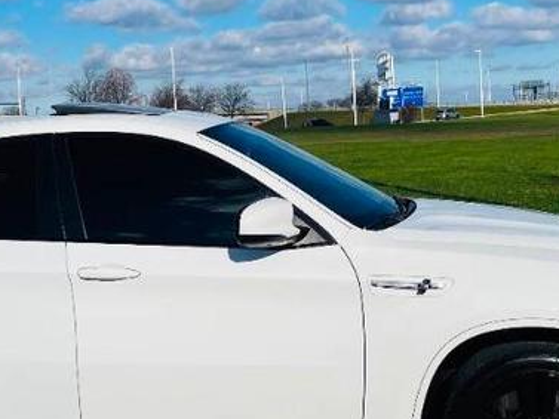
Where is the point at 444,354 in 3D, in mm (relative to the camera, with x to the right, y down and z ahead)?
(615, 543, 3810)

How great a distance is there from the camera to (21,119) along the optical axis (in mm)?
4204

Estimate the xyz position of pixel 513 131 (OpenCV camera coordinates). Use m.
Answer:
(15.20, -5.15, 65.40)

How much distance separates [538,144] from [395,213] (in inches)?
1627

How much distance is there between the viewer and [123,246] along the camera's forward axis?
3.88 meters

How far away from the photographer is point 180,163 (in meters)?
4.06

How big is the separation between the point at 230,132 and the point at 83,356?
1226 millimetres

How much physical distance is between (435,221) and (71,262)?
5.17 feet

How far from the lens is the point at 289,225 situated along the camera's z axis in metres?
3.73

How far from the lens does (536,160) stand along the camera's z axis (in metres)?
31.4

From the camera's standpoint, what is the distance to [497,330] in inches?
151

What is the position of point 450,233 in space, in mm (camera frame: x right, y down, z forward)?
(689, 94, 4091)

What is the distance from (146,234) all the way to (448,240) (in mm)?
1189

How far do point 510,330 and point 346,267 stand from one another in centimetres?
67

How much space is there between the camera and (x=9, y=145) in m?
4.11

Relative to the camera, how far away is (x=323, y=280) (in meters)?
3.80

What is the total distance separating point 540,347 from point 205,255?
1304 mm

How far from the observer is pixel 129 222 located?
3.95 meters
